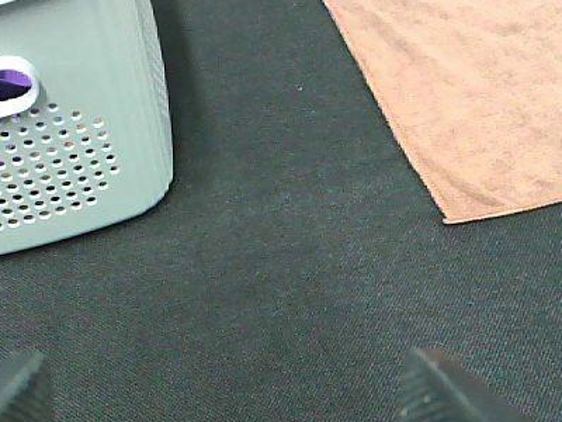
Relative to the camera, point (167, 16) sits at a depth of 63.9 centimetres.
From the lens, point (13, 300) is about 44.0 centimetres away.
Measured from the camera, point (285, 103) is 54.9 centimetres away.
